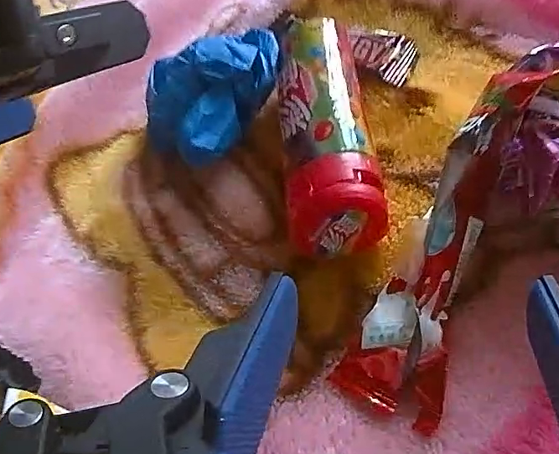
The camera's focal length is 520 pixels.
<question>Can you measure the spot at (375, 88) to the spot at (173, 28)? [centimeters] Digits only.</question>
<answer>13.7</answer>
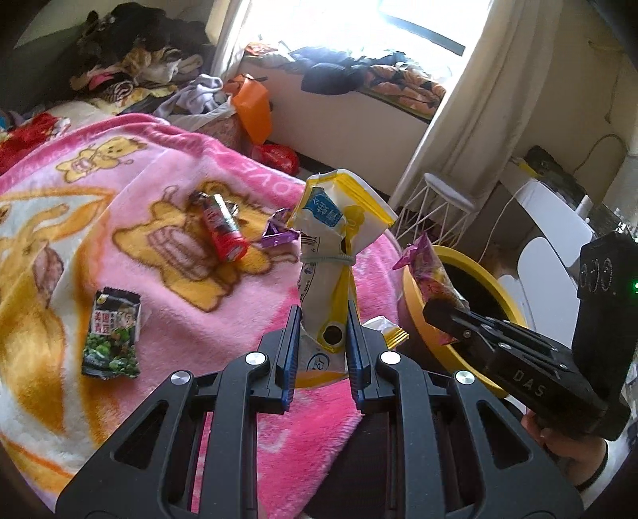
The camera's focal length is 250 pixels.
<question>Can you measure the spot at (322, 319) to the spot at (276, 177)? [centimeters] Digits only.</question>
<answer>35.4</answer>
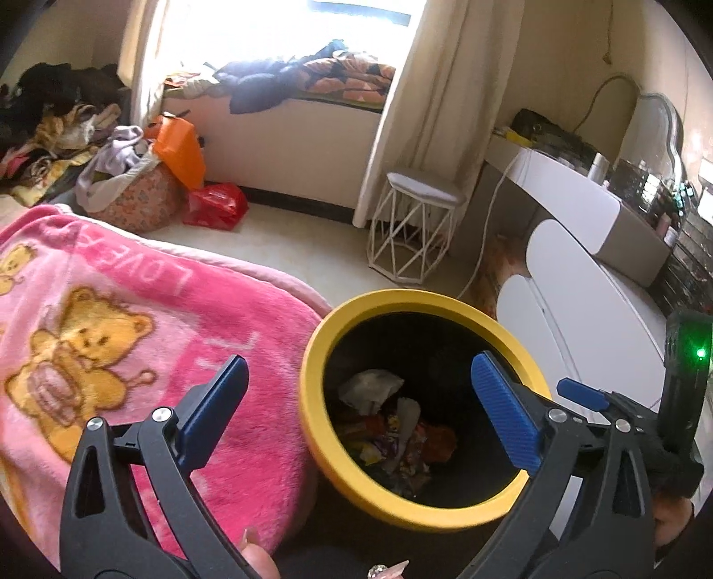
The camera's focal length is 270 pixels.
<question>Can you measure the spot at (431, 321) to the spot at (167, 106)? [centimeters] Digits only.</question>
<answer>185.1</answer>
